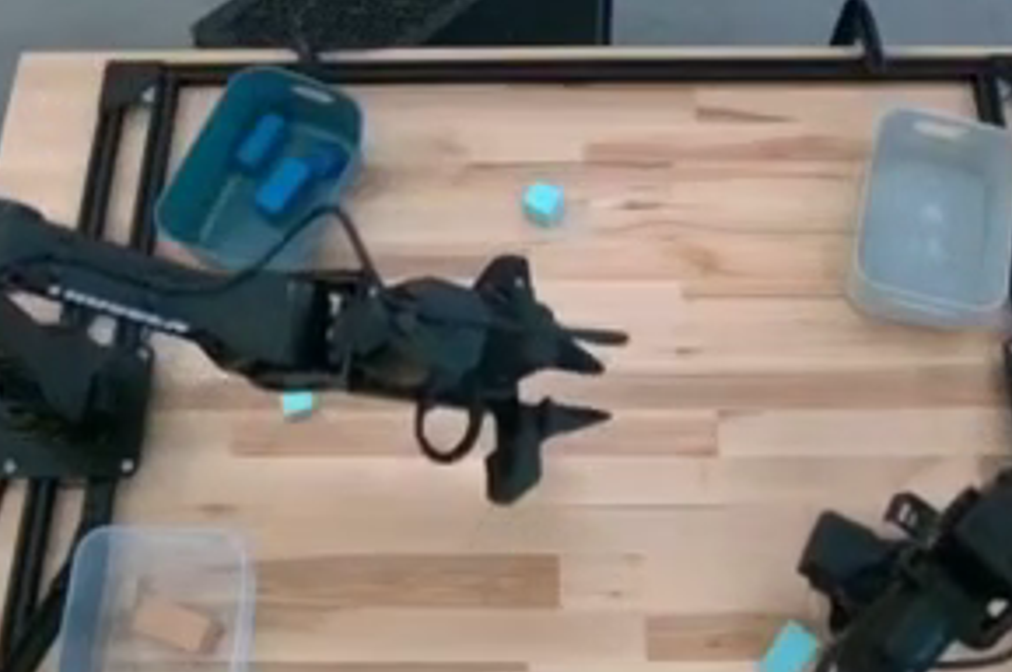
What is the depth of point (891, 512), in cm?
91.9
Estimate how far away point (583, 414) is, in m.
0.838
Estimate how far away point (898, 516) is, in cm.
91.4
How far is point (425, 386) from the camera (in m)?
0.782
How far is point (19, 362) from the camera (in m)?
0.838
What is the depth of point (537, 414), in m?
0.805
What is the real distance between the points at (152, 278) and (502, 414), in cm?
26.1
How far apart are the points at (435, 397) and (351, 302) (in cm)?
9.7
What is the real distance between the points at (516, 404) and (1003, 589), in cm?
34.8
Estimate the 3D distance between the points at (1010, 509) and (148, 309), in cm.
56.4
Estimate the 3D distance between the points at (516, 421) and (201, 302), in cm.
23.3
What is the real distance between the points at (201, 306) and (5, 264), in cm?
11.8
